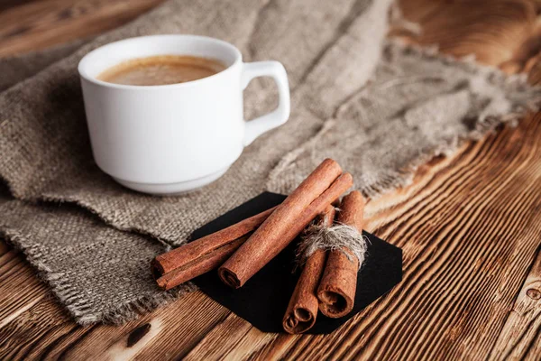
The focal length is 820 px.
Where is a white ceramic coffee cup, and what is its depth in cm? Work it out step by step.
Location: (174, 115)
Endpoints: (89, 125), (288, 100)
Span in the image = √((288 - 89)² + (125 - 100)²) = 201 px
Physical span ≈ 10.2 cm
Depth = focal length × physical span / span in the image = 820 × 10.2 / 201 = 41.6 cm
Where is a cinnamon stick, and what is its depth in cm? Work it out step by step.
Location: (286, 223)
Endpoints: (224, 282), (341, 170)
Span in the image = √((341 - 224)² + (282 - 170)²) = 162 px
Physical span ≈ 7.7 cm
Depth = focal length × physical span / span in the image = 820 × 7.7 / 162 = 39.0 cm
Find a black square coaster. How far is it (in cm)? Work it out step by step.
Location: (283, 282)
Endpoints: (195, 279), (398, 281)
Span in the image = √((398 - 195)² + (281 - 279)²) = 203 px
Physical span ≈ 9.3 cm
Depth = focal length × physical span / span in the image = 820 × 9.3 / 203 = 37.6 cm
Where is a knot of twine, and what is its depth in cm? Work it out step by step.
Location: (333, 242)
Endpoints: (298, 245), (369, 241)
Span in the image = √((369 - 298)² + (245 - 241)²) = 71 px
Physical span ≈ 3.2 cm
Depth = focal length × physical span / span in the image = 820 × 3.2 / 71 = 37.0 cm
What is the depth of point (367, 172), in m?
0.467
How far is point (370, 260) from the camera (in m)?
0.388
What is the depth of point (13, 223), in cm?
42.0
